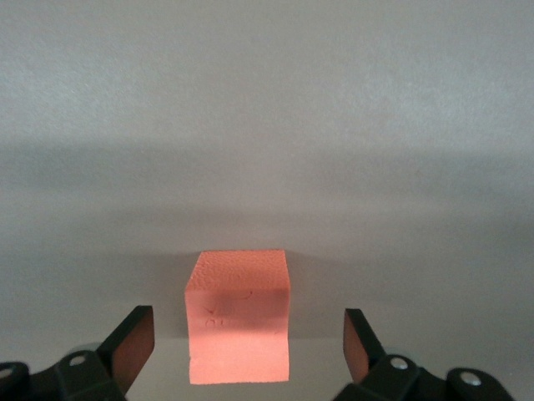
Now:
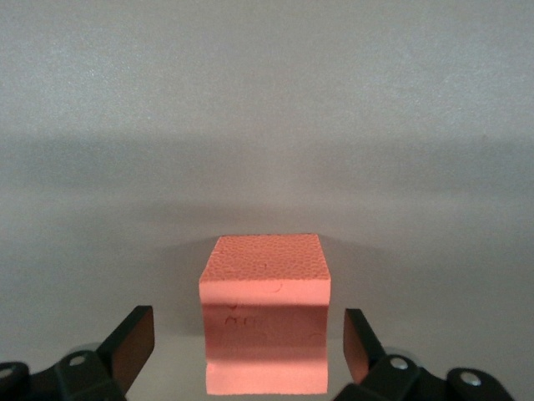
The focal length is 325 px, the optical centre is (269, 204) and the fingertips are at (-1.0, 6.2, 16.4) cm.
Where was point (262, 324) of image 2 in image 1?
[235, 325]
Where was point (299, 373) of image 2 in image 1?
[266, 365]
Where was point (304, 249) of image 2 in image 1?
[272, 263]
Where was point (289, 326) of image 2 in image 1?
[257, 326]
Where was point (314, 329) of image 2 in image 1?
[277, 329]
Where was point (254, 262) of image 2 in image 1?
[229, 274]
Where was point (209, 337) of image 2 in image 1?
[192, 337]
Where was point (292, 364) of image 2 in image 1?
[260, 358]
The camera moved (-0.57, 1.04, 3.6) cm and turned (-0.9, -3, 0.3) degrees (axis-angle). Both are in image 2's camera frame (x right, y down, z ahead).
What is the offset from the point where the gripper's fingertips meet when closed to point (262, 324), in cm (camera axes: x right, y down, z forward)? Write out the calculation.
Same point in image 1: (235, 325)
Lens distortion: small
Corrected for the turn = (235, 325) rotated by (0.9, 3, -0.3) degrees = (253, 319)
Shift in x = 253 − 262 = -9 px, too small to triangulate
Depth by eye ≈ 14.7 cm
Right of the camera = (x − centre x) × depth ÷ focal length = (262 − 269) × 14.7 ÷ 325 = -0.3 cm
Down from the camera = (y − centre y) × depth ÷ focal length = (324 − 204) × 14.7 ÷ 325 = 5.4 cm
From the fingertips = (right, down, depth) − fingertips = (-0.3, 5.4, 14.7) − (-1.0, 6.2, 16.4) = (0.7, -0.8, -1.7) cm
Is that point where the fingertips would close? yes
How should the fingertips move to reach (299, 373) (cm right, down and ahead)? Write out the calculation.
Same point in image 1: (266, 365)
Lens distortion: small
Corrected for the turn = (266, 365) rotated by (0.9, 3, -0.3) degrees = (284, 359)
Shift in x = 284 − 299 = -15 px
Pixels from centre = 284 − 269 = 15 px
Depth = (focal length × move right − pixels from centre × move ahead) ÷ shift = (325 × (-0.57) − 15 × 3.6) ÷ (-15) = (-185.25 − 54) ÷ (-15) = -239.25 ÷ (-15) = 15.9 cm
Right of the camera = (x − centre x) × depth ÷ focal length = (299 − 269) × 15.9 ÷ 325 = 1.5 cm
Down from the camera = (y − centre y) × depth ÷ focal length = (373 − 204) × 15.9 ÷ 325 = 8.3 cm
From the fingertips = (right, down, depth) − fingertips = (1.5, 8.3, 15.9) − (-1.0, 6.2, 16.4) = (2.5, 2.1, -0.5) cm
Is that point where the fingertips would close? no
